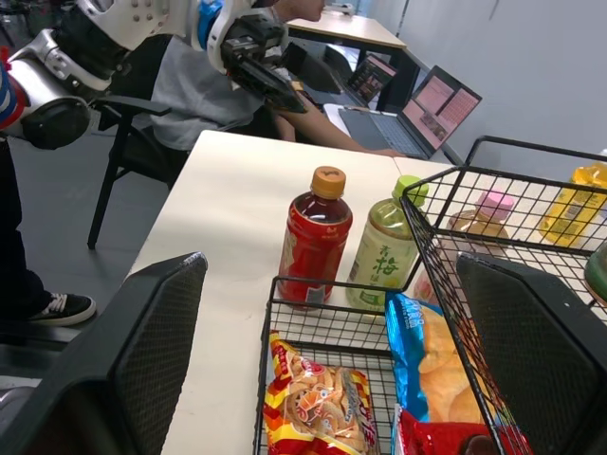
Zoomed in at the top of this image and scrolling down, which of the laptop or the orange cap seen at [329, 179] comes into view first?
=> the laptop
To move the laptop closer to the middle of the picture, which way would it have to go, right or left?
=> left
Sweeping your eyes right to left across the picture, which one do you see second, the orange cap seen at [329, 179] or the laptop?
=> the orange cap
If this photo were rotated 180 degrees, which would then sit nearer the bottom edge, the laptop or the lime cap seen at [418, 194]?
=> the laptop
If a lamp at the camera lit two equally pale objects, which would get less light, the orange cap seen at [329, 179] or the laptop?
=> the laptop
